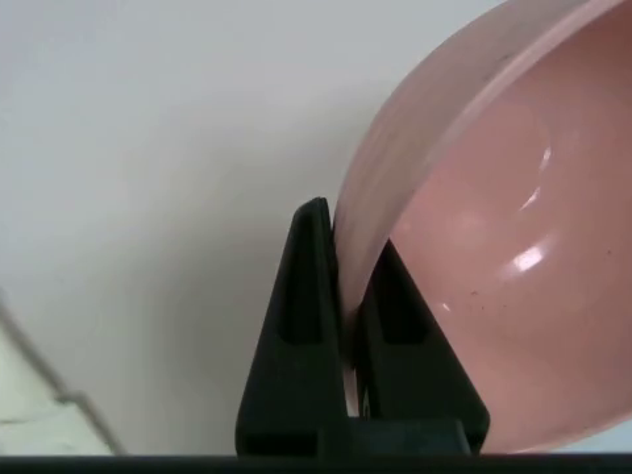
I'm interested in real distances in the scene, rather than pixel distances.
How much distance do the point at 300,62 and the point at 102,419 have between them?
240 mm

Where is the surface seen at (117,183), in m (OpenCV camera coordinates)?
(-0.105, -0.028, 0.224)

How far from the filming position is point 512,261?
0.516ft

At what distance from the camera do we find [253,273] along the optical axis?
22.8 cm

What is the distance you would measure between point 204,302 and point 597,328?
169 millimetres

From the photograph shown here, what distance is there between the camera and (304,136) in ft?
0.882

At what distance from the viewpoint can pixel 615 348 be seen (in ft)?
0.497

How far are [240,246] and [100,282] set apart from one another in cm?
7.1

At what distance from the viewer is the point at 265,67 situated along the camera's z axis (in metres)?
0.279

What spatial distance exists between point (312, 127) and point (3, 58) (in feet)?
0.581

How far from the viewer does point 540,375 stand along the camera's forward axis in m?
0.153

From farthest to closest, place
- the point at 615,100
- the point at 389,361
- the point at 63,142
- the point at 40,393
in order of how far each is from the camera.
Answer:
the point at 63,142 > the point at 40,393 > the point at 615,100 > the point at 389,361

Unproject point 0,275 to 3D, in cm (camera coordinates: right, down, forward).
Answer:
(-14.5, 1.8, 19.2)

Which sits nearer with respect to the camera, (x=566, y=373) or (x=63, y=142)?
(x=566, y=373)

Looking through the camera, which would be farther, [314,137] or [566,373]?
[314,137]

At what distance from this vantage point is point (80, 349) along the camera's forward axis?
192 millimetres

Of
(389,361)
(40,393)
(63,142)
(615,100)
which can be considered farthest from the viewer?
(63,142)

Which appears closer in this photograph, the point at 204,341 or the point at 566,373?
the point at 566,373

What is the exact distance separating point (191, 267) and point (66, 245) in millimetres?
61

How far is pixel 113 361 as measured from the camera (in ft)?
0.637

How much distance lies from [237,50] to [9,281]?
7.42 inches

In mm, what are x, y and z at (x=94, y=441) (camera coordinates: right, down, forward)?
(-94, 87, 178)

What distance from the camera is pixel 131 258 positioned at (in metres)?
0.212
